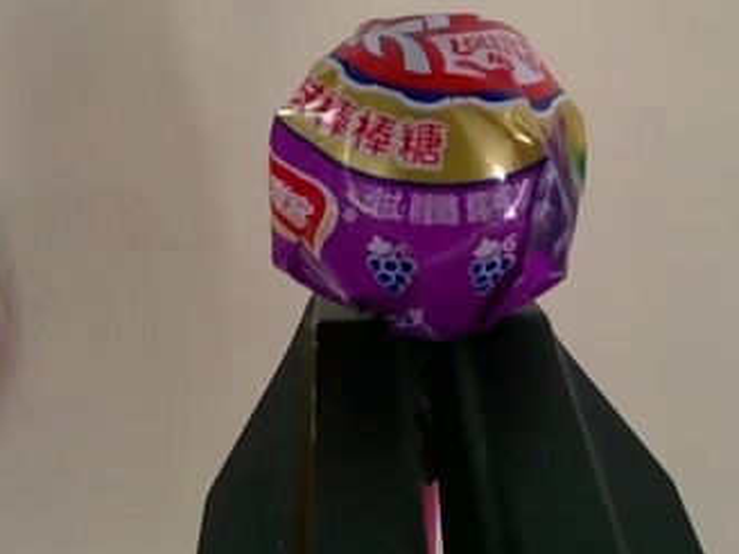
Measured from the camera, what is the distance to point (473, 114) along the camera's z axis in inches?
2.84

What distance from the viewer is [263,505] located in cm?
6.6

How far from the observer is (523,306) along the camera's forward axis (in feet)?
0.256

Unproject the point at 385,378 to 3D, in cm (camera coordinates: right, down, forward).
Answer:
(0.1, 0.8, 7.3)

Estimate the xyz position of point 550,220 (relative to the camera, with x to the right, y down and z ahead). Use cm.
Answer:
(1.5, -0.5, 7.4)

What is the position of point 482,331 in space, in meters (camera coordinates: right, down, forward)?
(0.010, 0.005, 0.077)

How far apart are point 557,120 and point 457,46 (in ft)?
0.037

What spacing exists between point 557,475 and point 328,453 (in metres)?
0.017

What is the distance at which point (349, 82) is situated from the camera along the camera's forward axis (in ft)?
0.250

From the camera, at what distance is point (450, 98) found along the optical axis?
7.3 cm

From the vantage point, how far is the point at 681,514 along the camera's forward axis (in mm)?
66

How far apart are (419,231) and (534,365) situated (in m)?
0.015

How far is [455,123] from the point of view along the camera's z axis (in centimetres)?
7.2

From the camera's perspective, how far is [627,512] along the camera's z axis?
0.213 ft

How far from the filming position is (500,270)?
73 millimetres
